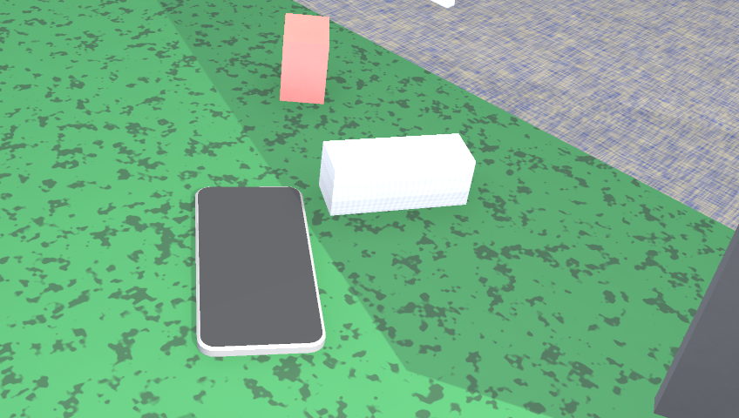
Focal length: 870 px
### The block at (x=395, y=173) vs the point at (x=212, y=342): how much deeper into the scene is the first?
A) 7.7 inches
B) 13.4 inches
C) 4.4 inches
C) 4.4 inches

### The point at (x=289, y=248) vs the point at (x=702, y=381): how much deeper into the scene is the first?
A) 6.0 inches
B) 10.6 inches
C) 18.7 inches
D) 3.4 inches
B) 10.6 inches

### The point at (x=647, y=64) vs the phone at (x=255, y=273): how much deeper into the scene is the first?
A) 72.7 inches
B) 263.8 inches
C) 138.5 inches
A) 72.7 inches

### The point at (x=372, y=147) vs the point at (x=217, y=316): how much deeper into the scene is the first?
A) 4.3 inches
B) 2.7 inches
C) 6.6 inches
D) 1.7 inches
A) 4.3 inches

### I want to know how far the point at (x=196, y=231) is from the camera.
A) 23.4 inches
B) 13.7 inches
A) 23.4 inches

